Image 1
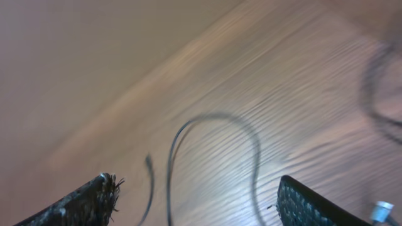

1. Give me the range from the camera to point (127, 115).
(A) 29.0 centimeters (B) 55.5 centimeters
(B)
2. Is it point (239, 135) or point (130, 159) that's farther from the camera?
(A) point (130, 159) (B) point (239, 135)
(A)
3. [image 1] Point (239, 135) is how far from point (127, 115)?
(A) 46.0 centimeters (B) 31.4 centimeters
(B)
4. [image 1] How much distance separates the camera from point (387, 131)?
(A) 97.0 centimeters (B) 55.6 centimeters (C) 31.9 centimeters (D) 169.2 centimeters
(C)
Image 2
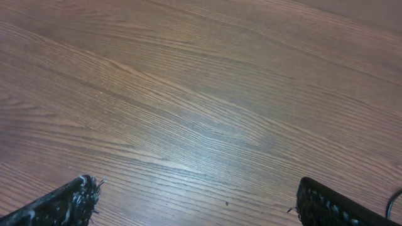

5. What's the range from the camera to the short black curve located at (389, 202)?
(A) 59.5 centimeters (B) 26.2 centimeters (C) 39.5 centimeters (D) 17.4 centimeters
(C)
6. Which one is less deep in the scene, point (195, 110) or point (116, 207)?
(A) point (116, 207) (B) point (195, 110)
(A)
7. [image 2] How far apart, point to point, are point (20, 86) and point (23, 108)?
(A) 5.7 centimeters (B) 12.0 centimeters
(A)
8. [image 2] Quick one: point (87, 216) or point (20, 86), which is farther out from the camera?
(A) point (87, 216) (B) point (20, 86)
(B)
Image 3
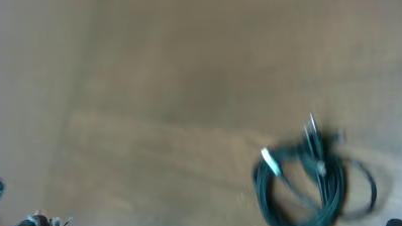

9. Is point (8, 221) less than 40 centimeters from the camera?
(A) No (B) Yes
(A)
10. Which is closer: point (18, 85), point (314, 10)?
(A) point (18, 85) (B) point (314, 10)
(B)
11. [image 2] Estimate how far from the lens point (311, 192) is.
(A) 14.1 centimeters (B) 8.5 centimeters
(B)
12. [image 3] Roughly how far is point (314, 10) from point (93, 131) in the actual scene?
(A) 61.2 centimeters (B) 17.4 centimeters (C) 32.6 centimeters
(A)
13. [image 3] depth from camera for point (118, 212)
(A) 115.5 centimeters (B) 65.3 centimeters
(B)
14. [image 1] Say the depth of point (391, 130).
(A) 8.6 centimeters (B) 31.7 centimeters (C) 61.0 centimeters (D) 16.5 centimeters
(B)
